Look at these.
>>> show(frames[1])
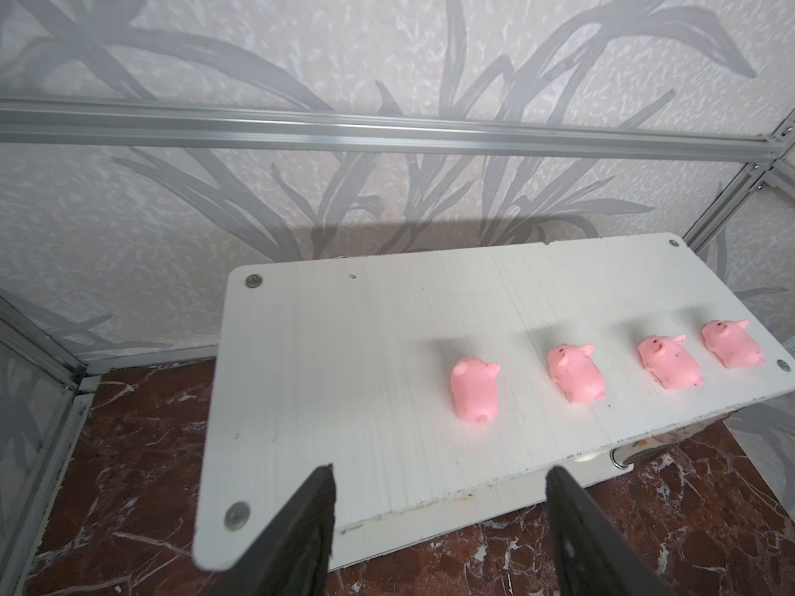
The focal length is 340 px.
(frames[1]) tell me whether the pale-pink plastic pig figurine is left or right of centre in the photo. right
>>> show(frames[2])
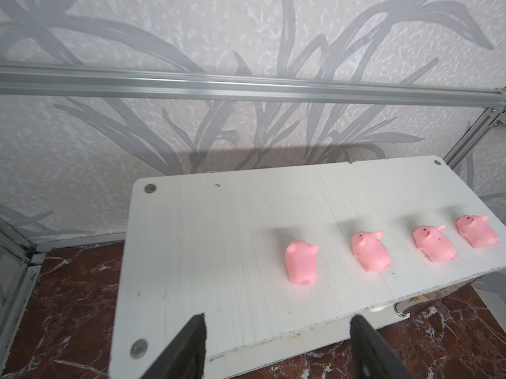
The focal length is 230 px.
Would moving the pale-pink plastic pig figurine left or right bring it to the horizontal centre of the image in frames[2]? left
